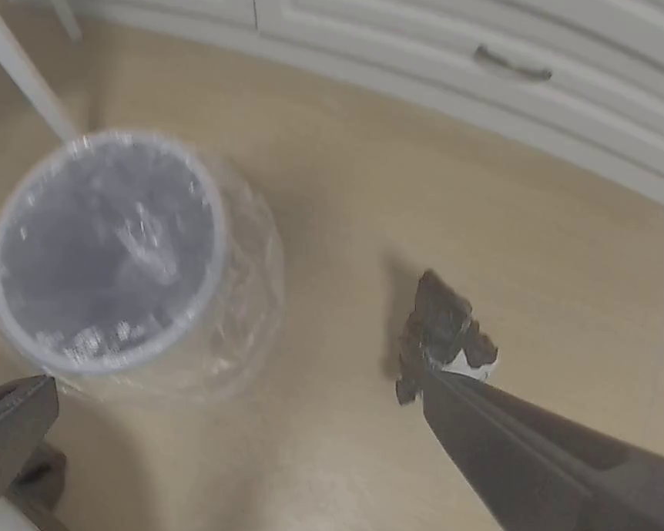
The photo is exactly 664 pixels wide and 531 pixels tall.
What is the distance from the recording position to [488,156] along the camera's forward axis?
0.65 meters

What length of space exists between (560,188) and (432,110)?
252 mm

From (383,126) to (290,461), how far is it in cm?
51.4

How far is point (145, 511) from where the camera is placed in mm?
449

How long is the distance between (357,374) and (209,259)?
0.956 feet

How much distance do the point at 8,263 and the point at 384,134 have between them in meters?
0.57

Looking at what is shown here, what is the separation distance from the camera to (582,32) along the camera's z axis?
41.5 cm

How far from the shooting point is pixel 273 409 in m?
0.51

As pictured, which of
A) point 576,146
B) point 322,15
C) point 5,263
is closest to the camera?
point 5,263

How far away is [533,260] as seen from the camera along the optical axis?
60.0 cm

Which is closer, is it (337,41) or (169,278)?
(169,278)

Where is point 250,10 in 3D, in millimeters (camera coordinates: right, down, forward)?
(-117, -411, 555)

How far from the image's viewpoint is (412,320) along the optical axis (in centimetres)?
45.9

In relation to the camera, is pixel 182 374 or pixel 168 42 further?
pixel 168 42

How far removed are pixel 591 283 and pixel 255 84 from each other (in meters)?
0.65

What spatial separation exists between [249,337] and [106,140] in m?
0.23

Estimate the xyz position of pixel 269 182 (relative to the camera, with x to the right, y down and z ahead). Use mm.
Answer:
(-93, -126, 599)

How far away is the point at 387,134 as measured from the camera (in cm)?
64.3

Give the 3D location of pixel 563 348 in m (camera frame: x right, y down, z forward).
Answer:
(0.334, 0.127, 0.566)

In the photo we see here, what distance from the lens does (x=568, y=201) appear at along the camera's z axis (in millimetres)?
636

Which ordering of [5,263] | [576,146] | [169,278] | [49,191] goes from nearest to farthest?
[5,263] < [49,191] < [169,278] < [576,146]

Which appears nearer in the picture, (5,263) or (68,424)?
(5,263)

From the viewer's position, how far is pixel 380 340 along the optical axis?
1.791 feet
